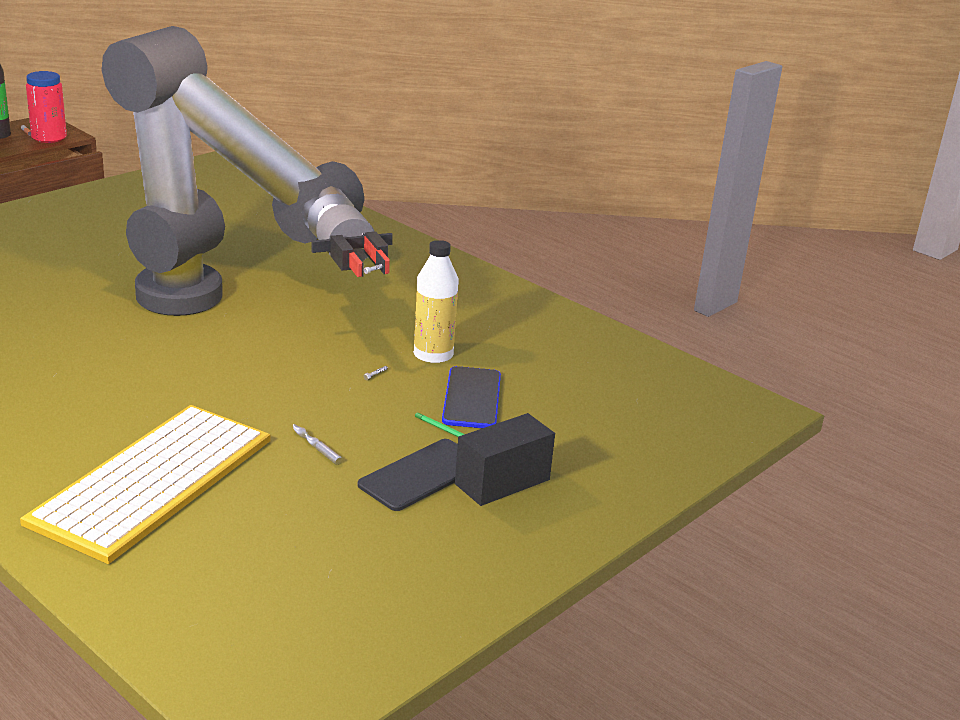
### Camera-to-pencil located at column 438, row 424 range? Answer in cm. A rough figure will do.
about 167 cm

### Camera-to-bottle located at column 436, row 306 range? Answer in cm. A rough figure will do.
about 178 cm

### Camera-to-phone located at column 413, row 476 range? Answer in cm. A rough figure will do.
about 155 cm

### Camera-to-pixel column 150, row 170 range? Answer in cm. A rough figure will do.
about 182 cm

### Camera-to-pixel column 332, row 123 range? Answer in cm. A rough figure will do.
about 451 cm

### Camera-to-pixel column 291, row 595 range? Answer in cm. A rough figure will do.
about 135 cm

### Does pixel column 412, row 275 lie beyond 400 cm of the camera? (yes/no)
no

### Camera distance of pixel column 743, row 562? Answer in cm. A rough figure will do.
about 288 cm

